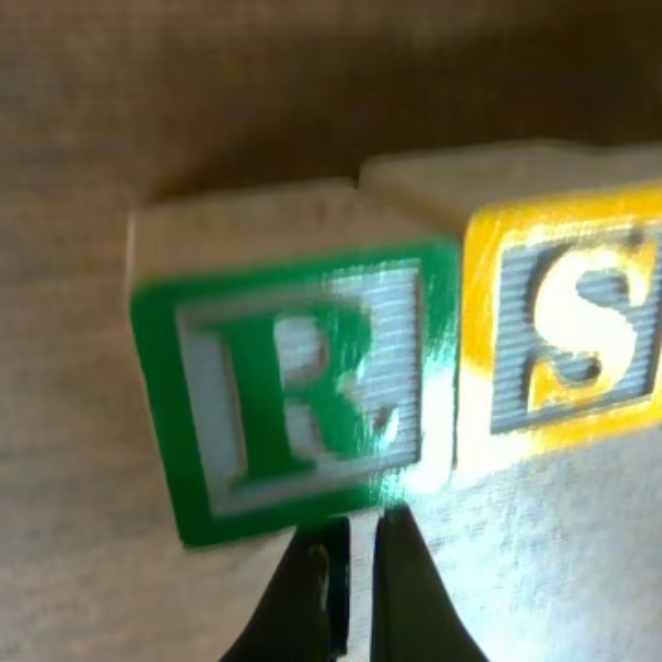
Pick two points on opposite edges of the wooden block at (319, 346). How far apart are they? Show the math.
Real size ≈ 3.0 cm
Opposite edges: (146, 383), (456, 318)
Apparent size = sqrt((456 - 146)^2 + (383 - 318)^2) = 317 px
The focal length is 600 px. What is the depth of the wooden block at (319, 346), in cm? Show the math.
Depth = focal length * real size / apparent size = 600 * 3.0 / 317 = 5.7 cm
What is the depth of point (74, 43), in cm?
6.7
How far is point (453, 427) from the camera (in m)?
0.06
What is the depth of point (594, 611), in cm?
13.9
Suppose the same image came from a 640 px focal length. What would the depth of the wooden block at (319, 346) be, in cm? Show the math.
Depth = focal length * real size / apparent size = 640 * 3.0 / 317 = 6.1 cm
